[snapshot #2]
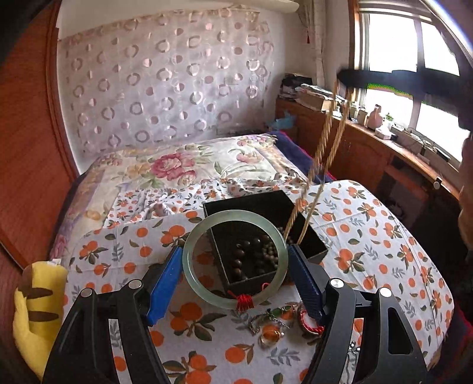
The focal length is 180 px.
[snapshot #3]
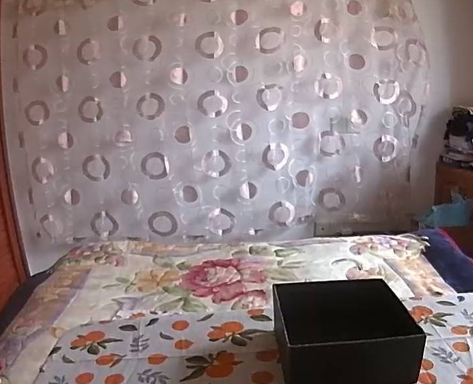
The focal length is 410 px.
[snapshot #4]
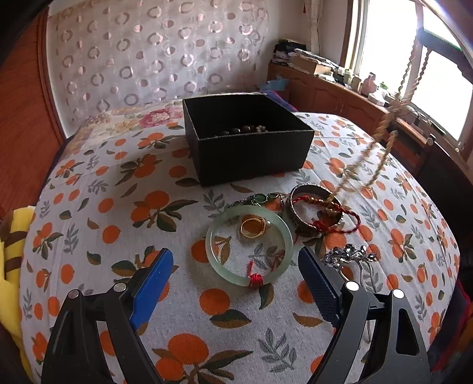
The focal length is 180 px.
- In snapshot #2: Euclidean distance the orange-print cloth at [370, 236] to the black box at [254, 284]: 0.256 metres
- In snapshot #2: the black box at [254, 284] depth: 0.179 metres
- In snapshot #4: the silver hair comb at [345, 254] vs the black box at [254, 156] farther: the black box
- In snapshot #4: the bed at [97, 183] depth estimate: 0.182 metres
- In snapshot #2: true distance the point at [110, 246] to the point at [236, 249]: 0.213 metres
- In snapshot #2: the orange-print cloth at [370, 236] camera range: 0.275 metres
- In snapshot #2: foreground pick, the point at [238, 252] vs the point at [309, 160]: the point at [238, 252]
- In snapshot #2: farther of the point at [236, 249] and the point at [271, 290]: the point at [236, 249]
